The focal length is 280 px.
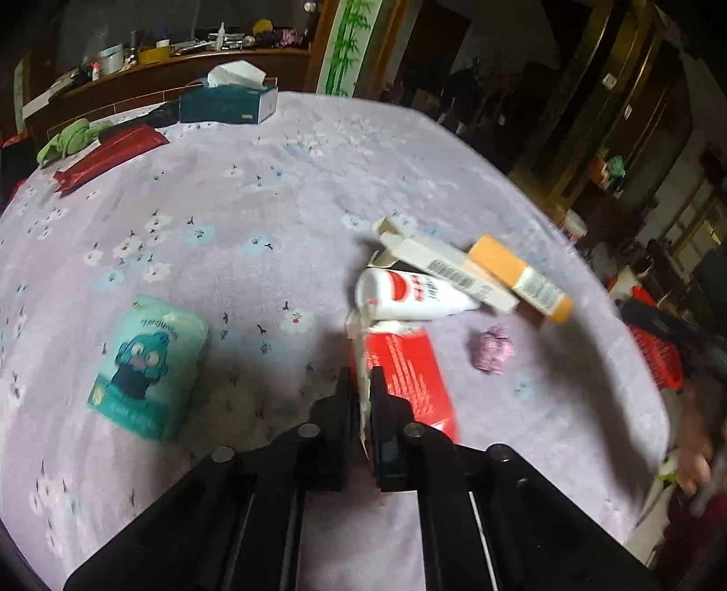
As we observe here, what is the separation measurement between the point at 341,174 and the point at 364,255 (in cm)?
12.5

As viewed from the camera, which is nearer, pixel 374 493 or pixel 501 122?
pixel 374 493

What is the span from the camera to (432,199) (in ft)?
0.960

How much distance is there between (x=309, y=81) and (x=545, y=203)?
1752mm

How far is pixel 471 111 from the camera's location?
238.1 cm

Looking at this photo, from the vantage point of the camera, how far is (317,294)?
176mm

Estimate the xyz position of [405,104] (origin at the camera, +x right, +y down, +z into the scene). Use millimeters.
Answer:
(637, -2915, 3335)

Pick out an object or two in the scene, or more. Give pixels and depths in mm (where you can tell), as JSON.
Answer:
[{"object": "tissue box", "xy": [227, 102], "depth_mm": 289}, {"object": "crumpled purple ball", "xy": [493, 350], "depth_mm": 165}, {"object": "lilac flowered tablecloth", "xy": [273, 205], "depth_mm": 219}, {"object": "red pouch", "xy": [109, 155]}, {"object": "orange box", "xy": [523, 277], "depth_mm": 193}, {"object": "teal tissue pack", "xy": [146, 364], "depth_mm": 100}]

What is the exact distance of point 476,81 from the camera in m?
2.006

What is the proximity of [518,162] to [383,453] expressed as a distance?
2.300 metres

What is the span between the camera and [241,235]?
191 mm

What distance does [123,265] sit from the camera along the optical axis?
14.7cm

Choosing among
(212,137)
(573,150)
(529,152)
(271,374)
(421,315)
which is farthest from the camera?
(529,152)

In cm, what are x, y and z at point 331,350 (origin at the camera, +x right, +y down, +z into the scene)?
(-1.7, 2.7, 15.5)

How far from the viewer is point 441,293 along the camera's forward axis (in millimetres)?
166

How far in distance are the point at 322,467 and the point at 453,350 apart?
0.422 feet

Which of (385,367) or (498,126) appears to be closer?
(385,367)

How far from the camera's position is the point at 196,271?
162mm
